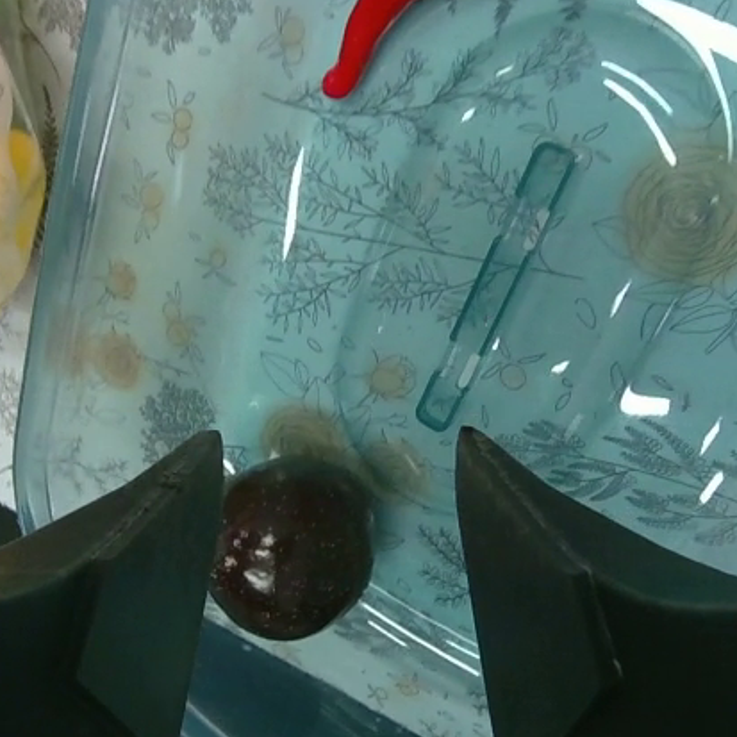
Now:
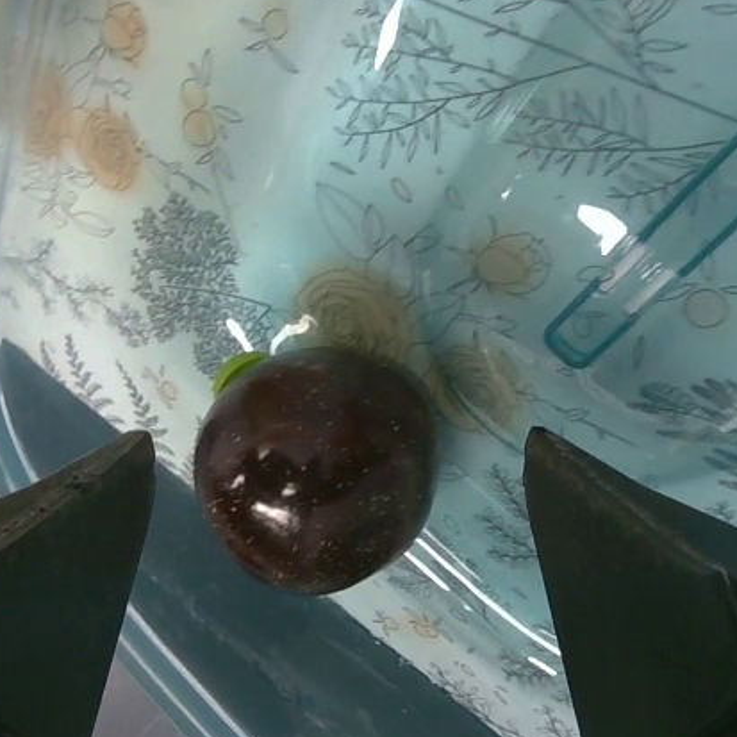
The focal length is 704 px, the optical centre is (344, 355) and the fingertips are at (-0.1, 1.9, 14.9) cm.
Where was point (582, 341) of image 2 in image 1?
[441, 414]
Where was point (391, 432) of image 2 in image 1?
[328, 498]
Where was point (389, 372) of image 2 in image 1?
[328, 467]
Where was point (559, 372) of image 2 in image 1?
[441, 443]
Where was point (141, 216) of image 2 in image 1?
[145, 403]
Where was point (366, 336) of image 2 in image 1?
[313, 451]
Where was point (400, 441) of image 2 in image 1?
[336, 503]
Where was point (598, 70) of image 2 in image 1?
[409, 249]
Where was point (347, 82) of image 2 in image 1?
[267, 285]
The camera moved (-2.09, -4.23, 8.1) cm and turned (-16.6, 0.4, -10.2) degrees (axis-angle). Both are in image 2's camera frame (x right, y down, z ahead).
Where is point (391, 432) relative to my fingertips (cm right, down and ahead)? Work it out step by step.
Same point in image 1: (328, 498)
Lens distortion: small
Without the rotation = (328, 498) rotated by (16.6, -0.4, 10.2) degrees = (317, 288)
Shift in y = 288 - 432 = -144 px
Pixels from centre = 288 - 355 = -67 px
Depth = (focal length * move down - pixels from centre * move ahead) / shift = (704 * (-4.23) - (-67) * 8.1) / (-144) = (-2977.92 - (-542.7)) / (-144) = -2435.22 / (-144) = 16.9 cm
Right of the camera = (x - centre x) * depth / focal length = (391 - 344) * 16.9 / 704 = 1.1 cm
Down from the camera = (y - centre y) * depth / focal length = (432 - 355) * 16.9 / 704 = 1.8 cm
Offset = (right, down, depth) - fingertips = (1.1, 1.8, 16.9) - (-0.1, 1.9, 14.9) = (1.2, -0.1, 2.0) cm
Between the fingers? maybe
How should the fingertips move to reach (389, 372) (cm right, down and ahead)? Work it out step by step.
Same point in image 1: (328, 467)
Lens distortion: small
Without the rotation = (328, 467) rotated by (16.6, -0.4, 10.2) degrees = (322, 258)
Shift in y = 258 - 372 = -114 px
Pixels from centre = 258 - 355 = -97 px
Depth = (focal length * move down - pixels from centre * move ahead) / shift = (704 * (-4.23) - (-97) * 8.1) / (-114) = (-2977.92 - (-785.7)) / (-114) = -2192.22 / (-114) = 19.2 cm
Right of the camera = (x - centre x) * depth / focal length = (389 - 344) * 19.2 / 704 = 1.2 cm
Down from the camera = (y - centre y) * depth / focal length = (372 - 355) * 19.2 / 704 = 0.5 cm
Offset = (right, down, depth) - fingertips = (1.2, 0.5, 19.2) - (-0.1, 1.9, 14.9) = (1.3, -1.4, 4.3) cm
Between the fingers? no
